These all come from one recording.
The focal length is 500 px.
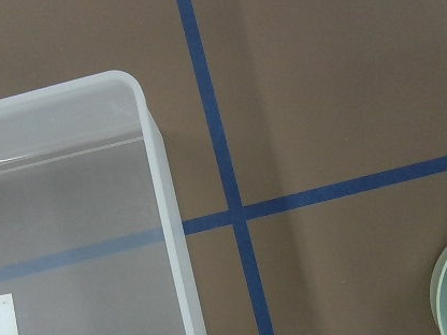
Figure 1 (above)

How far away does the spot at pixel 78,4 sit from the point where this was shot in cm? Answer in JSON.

{"result_cm": 39.5}

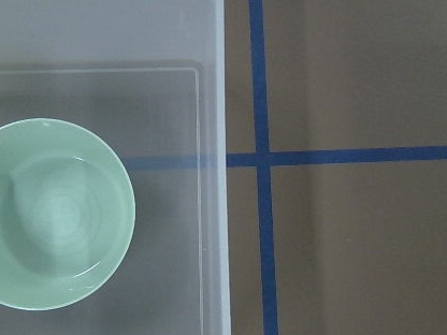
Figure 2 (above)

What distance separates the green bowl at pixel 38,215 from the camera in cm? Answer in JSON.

{"result_cm": 35.3}

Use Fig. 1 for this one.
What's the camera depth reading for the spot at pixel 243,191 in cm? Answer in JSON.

{"result_cm": 37.2}

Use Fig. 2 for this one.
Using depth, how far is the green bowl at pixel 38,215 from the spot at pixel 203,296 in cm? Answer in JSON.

{"result_cm": 13.1}

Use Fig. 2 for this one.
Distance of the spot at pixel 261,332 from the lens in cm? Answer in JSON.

{"result_cm": 34.4}

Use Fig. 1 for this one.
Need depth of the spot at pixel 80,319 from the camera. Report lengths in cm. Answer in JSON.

{"result_cm": 35.9}

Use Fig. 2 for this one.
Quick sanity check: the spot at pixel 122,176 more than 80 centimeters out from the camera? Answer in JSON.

{"result": false}

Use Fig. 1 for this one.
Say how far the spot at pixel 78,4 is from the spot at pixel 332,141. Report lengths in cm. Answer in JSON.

{"result_cm": 22.2}

